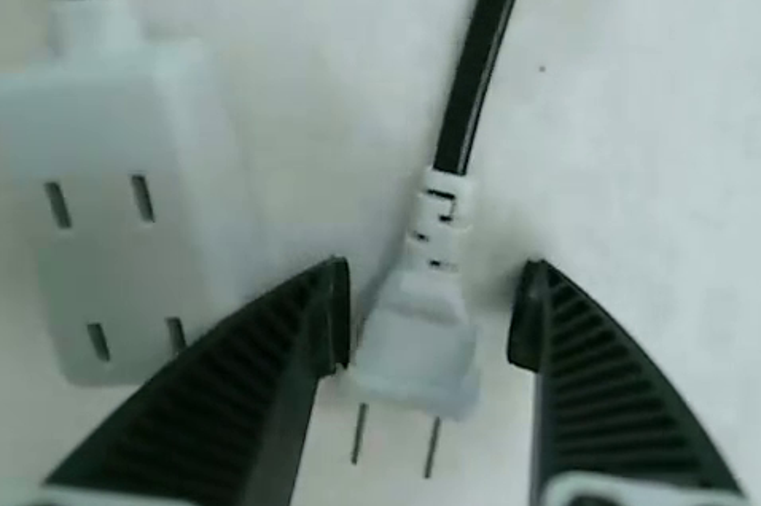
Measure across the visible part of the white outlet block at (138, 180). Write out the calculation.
Actual size ~ 3.7 cm
Edges: (22, 214), (239, 152)
Size in the image = sqrt((239 - 22)**2 + (214 - 152)**2) = 226 px
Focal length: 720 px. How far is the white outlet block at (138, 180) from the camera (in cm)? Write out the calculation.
Depth = focal length * actual size / size in the image = 720 * 3.7 / 226 = 11.8 cm
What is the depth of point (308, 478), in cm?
15.3
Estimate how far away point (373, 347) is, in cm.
13.5
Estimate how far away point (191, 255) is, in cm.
12.3
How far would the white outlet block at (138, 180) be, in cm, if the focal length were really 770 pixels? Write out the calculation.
Depth = focal length * actual size / size in the image = 770 * 3.7 / 226 = 12.6 cm
